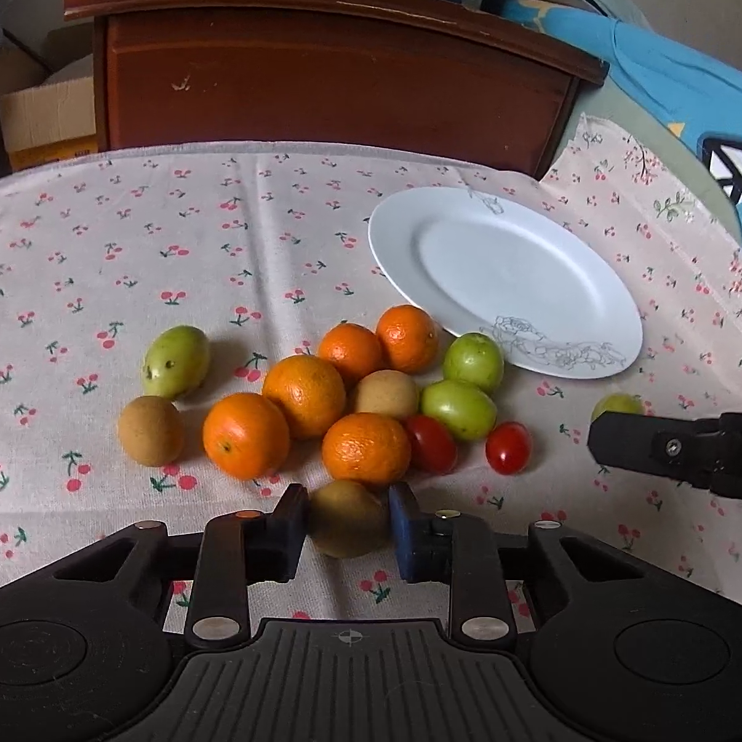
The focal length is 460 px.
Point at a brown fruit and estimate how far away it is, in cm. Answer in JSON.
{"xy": [385, 394], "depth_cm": 18.6}
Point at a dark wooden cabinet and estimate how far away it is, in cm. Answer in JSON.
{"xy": [327, 88], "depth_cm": 32.6}
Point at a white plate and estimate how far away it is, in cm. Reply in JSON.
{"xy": [505, 279], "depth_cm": 29.3}
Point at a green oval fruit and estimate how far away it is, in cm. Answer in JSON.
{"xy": [176, 360], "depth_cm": 17.8}
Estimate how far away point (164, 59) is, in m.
0.27
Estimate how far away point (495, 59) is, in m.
0.33
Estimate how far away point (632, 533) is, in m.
0.18
